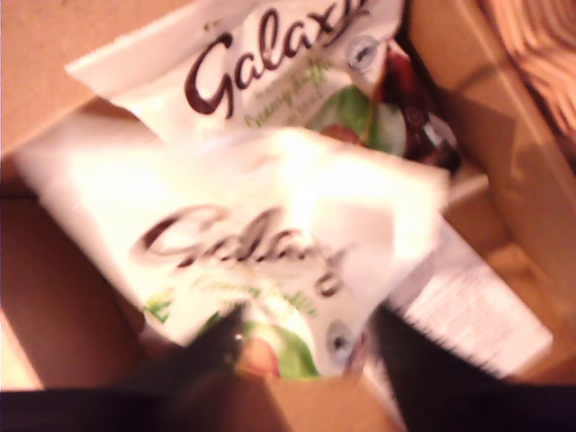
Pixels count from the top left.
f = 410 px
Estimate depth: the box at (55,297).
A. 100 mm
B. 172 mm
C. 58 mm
B.
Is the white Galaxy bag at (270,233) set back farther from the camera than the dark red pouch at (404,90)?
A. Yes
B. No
B.
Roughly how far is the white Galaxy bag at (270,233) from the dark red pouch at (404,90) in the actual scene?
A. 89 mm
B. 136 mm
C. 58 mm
A.
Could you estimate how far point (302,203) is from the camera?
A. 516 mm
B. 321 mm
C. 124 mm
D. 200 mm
C.
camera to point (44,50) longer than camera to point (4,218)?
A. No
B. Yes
A.
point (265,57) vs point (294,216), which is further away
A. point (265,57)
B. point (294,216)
A.
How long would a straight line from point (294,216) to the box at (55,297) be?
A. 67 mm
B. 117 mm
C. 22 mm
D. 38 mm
B.
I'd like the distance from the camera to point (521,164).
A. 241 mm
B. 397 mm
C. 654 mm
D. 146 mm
D.
